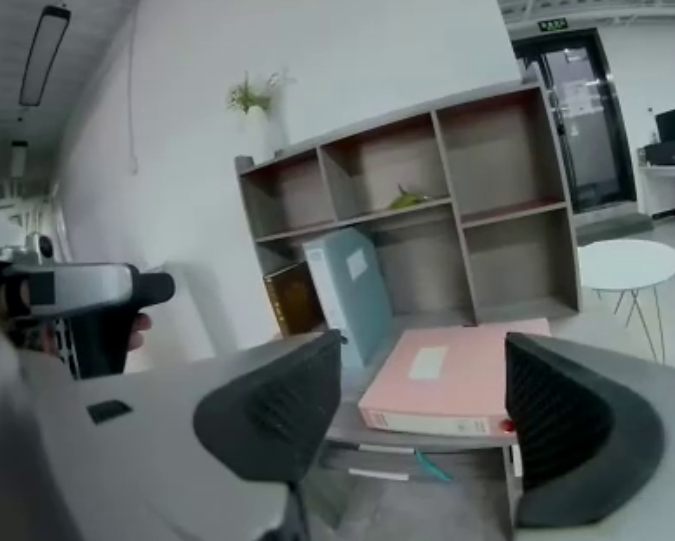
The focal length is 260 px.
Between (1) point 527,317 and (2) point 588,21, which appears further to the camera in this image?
(2) point 588,21

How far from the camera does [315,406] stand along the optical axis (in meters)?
0.094

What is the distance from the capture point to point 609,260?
0.654 m

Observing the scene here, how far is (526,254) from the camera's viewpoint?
0.595m

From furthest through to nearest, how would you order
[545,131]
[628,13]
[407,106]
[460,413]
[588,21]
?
[588,21] → [628,13] → [407,106] → [545,131] → [460,413]

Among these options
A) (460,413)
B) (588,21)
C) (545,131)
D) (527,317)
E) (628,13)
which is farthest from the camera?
(588,21)

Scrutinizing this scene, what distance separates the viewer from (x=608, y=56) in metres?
1.309

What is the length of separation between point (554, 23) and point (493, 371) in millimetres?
3254

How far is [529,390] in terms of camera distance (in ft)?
0.232

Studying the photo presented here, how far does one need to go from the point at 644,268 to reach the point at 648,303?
120.2cm

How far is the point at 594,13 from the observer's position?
1.032m

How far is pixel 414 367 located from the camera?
1.590 ft

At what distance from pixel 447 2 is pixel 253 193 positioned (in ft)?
2.783

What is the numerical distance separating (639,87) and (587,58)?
79.5 centimetres

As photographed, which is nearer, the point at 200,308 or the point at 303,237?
the point at 303,237

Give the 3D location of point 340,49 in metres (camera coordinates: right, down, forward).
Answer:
(-0.037, -0.677, 0.656)

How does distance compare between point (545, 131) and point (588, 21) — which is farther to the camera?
point (588, 21)

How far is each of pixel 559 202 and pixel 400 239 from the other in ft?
1.472

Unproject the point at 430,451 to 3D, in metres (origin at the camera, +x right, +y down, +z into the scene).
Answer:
(0.130, 0.304, 0.389)

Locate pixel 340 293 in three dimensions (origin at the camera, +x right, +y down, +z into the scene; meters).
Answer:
(0.005, 0.051, 0.613)

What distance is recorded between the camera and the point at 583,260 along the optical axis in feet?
2.466

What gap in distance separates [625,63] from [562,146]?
4.758 ft

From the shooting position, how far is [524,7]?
134.8 cm
